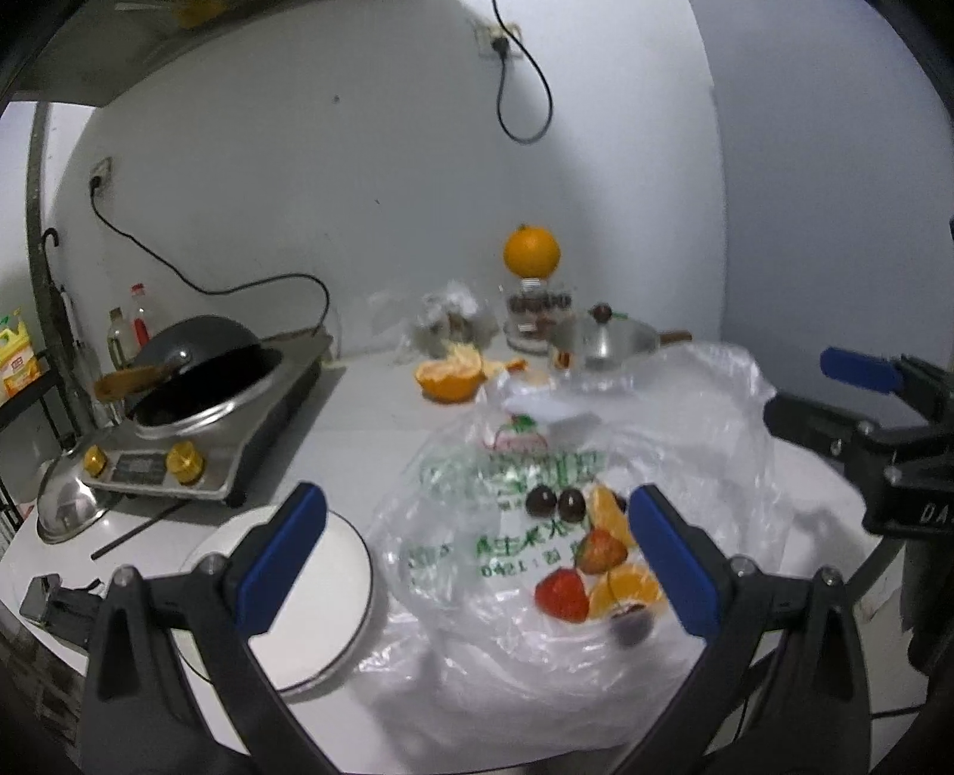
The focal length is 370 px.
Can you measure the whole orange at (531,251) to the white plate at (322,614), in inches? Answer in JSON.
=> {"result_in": 21.3}
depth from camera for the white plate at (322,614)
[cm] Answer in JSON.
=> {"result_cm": 20.9}
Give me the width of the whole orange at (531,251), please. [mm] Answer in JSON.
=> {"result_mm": 93}
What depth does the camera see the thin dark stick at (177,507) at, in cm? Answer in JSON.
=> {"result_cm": 32.1}
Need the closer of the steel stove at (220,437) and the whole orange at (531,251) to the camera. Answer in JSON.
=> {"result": "steel stove"}
